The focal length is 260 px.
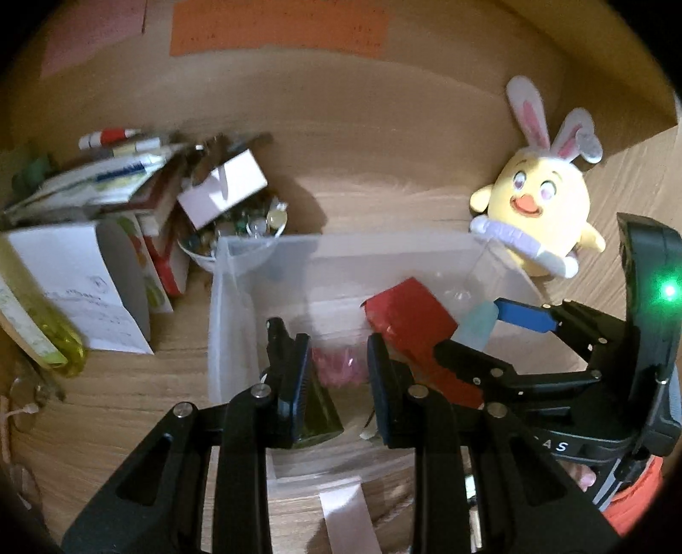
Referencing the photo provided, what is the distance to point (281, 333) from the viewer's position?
17.6 centimetres

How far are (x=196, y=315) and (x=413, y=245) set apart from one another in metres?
0.203

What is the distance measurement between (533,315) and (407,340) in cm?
10.3

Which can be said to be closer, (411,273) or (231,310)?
(231,310)

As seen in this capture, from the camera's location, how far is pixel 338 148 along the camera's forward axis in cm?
26.2

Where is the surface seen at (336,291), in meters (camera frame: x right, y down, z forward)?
(-0.005, 0.013, 0.239)

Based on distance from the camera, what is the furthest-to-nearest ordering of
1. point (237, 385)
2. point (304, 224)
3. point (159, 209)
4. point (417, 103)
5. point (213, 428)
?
point (304, 224), point (417, 103), point (159, 209), point (237, 385), point (213, 428)

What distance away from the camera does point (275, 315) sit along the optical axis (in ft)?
0.732

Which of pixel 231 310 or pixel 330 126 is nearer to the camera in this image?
pixel 231 310

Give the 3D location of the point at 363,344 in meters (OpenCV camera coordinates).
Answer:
(0.018, 0.057, 0.217)

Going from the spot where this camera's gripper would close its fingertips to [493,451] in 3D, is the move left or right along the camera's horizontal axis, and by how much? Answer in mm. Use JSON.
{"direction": "right", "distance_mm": 42}

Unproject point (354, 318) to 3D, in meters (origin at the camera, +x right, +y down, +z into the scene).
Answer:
(0.011, 0.037, 0.236)

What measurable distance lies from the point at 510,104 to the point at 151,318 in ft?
1.624

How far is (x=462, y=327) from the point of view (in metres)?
0.169

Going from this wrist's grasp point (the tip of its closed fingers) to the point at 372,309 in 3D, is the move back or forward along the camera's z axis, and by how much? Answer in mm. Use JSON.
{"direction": "forward", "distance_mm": 81}

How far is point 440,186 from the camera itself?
0.335 metres

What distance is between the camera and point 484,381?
11.4 centimetres

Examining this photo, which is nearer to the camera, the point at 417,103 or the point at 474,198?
the point at 417,103

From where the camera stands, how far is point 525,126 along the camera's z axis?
0.252 m

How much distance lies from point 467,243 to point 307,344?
19.9 cm

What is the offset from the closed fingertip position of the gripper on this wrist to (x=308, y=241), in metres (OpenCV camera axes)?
(-0.023, -0.060, 0.058)

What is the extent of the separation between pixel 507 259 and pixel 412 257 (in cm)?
9.8

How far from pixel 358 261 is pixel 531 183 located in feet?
0.811

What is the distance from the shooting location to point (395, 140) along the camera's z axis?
27.0 centimetres

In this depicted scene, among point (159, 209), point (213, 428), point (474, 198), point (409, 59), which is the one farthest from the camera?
point (474, 198)

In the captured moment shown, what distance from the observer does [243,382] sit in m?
0.145

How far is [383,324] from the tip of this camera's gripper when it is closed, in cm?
8.0
